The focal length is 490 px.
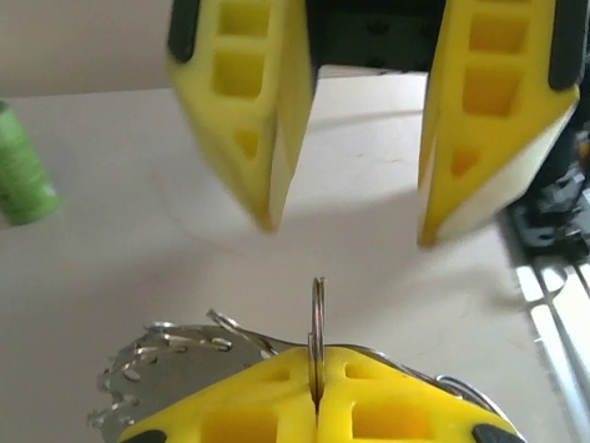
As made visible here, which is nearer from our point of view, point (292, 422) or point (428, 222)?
point (292, 422)

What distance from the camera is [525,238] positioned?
0.380 meters

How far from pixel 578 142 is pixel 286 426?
1.387 ft

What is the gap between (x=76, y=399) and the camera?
329 millimetres

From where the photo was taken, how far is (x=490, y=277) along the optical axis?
36.6cm

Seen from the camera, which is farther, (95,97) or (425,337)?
(95,97)

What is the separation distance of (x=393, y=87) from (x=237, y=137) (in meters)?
0.540

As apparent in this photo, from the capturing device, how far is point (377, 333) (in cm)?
34.1

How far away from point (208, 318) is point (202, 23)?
290mm

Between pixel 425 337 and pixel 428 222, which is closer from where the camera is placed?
pixel 428 222

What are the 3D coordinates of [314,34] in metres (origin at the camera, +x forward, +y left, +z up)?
(0.137, -0.006, 0.053)

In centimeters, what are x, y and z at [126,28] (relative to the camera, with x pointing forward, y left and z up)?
(69.8, 24.3, 27.9)

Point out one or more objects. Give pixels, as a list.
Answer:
- keyring (317,321)

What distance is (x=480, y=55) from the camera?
3.62 inches

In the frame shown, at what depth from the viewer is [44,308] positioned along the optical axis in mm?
390

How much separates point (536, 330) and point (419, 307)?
79 mm

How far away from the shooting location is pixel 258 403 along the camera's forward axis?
0.074 meters

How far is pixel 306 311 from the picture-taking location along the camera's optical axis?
361mm
